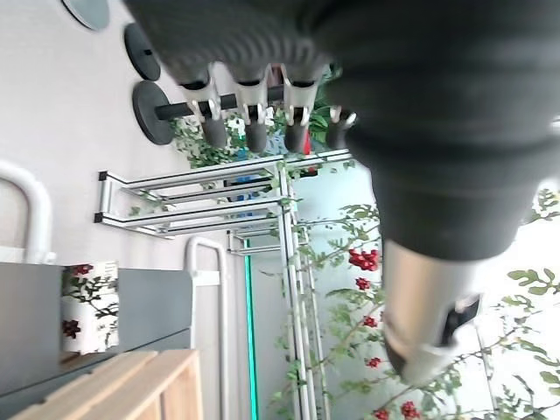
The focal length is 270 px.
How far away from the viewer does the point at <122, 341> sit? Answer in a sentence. Measured from the camera, the point at <122, 341> is 17.6 inches away.
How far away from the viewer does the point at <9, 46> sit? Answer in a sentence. Measured from the camera, the point at <9, 46> is 27.3 inches away.
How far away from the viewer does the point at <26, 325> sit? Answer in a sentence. Measured from the camera, the point at <26, 325> is 12.3 inches away.
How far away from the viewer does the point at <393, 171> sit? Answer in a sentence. Measured from the camera, the point at <393, 171> is 2.6 inches away.
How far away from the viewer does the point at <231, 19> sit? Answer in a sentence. Measured from the camera, the point at <231, 19> is 2.8 inches away.
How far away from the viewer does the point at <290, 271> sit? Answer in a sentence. Measured from the camera, the point at <290, 271> is 33.3 inches away.
